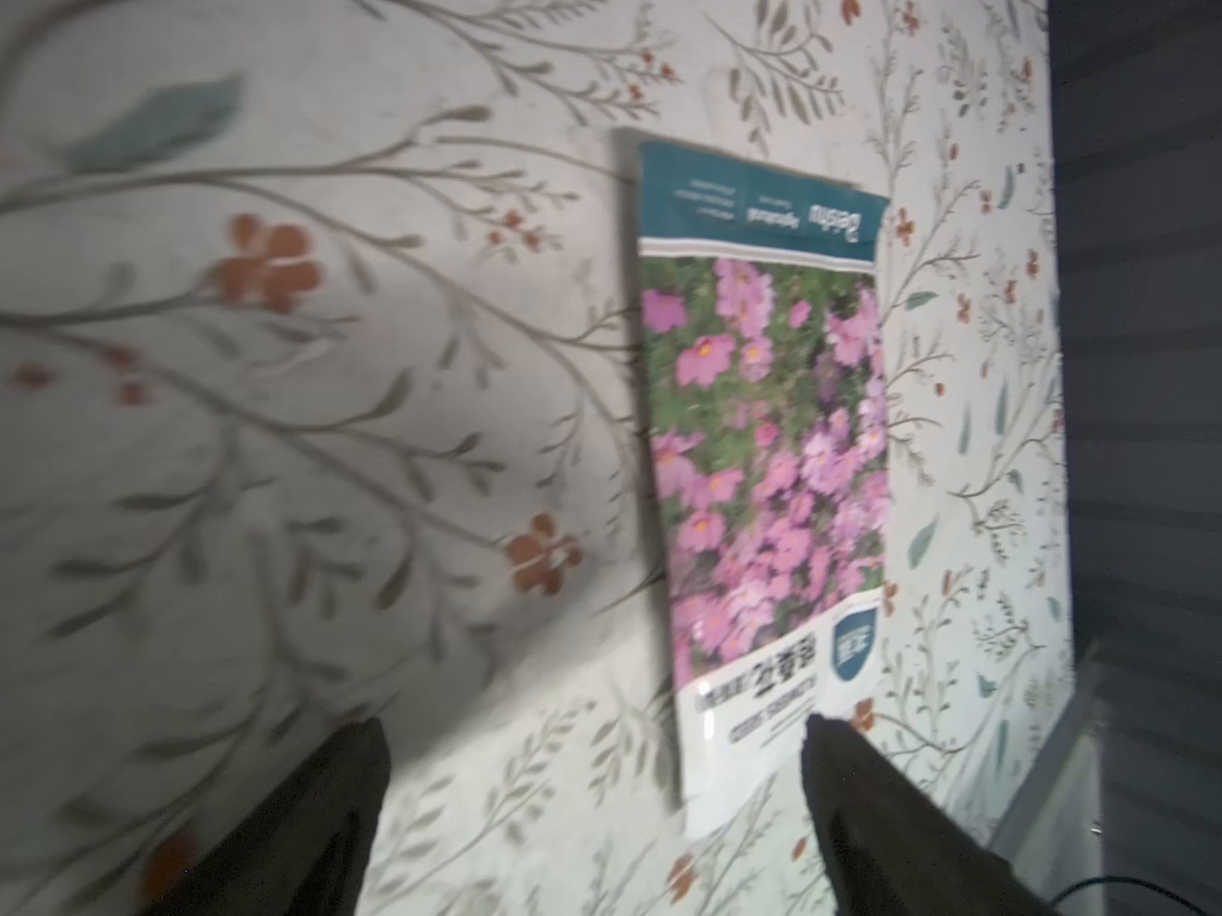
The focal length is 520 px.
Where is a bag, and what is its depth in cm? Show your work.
Position in the image: (760, 309)
Endpoints: (762, 168), (766, 777)
Size in pixels = sqrt((766 - 762)^2 + (777 - 168)^2) = 609 px
Physical size: about 16.9 cm
Depth = focal length * physical size / size in pixels = 520 * 16.9 / 609 = 14.4 cm
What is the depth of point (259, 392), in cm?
8.7
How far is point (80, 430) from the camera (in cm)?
7.5
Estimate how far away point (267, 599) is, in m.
0.09
